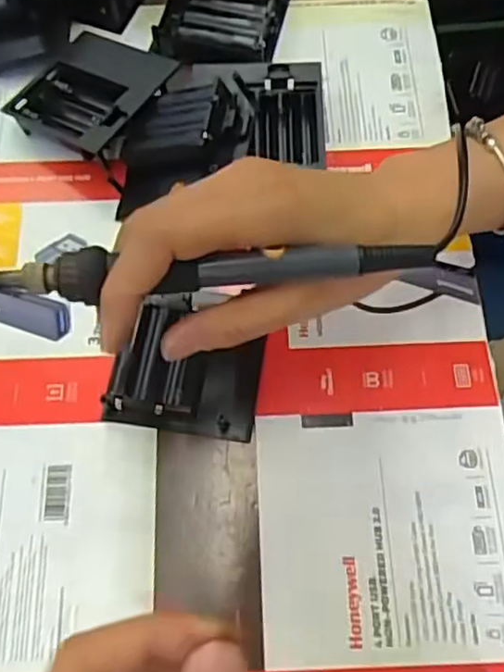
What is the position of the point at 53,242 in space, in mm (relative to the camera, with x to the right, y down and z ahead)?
(-116, -54, 376)

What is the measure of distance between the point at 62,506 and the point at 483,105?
0.861 metres

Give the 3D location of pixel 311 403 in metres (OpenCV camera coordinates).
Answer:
(0.031, 0.035, 0.336)

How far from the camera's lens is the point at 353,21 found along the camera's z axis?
17.32 inches

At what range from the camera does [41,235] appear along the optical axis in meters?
0.379

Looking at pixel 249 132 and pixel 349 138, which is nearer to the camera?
pixel 249 132

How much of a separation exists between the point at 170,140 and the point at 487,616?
0.293 metres

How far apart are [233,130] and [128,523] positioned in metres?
0.214

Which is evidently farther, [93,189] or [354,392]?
[93,189]

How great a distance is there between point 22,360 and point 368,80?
275mm

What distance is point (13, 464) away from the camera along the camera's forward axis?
0.325m

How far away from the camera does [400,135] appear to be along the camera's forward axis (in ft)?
1.321

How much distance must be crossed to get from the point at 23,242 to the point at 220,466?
17.7 cm

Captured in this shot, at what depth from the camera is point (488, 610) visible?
294mm

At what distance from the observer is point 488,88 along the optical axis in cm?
94.9

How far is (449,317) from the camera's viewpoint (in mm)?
353

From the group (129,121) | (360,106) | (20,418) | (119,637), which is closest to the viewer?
(119,637)

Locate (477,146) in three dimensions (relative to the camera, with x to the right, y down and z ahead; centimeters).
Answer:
(10.5, -8.8, 30.0)

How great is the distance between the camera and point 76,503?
31.7 cm

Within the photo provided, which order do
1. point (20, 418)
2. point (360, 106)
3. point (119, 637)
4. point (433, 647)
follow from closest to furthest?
point (119, 637), point (433, 647), point (20, 418), point (360, 106)

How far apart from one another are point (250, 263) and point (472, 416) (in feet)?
0.507

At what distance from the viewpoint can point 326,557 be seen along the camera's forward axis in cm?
30.7

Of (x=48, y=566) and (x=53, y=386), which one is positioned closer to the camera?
(x=48, y=566)
